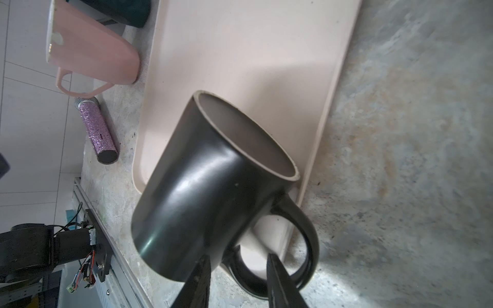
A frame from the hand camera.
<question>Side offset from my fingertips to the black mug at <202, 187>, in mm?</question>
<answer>That's 15mm left.</answer>
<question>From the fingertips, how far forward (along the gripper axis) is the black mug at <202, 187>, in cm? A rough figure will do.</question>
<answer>Something like 1cm.</answer>
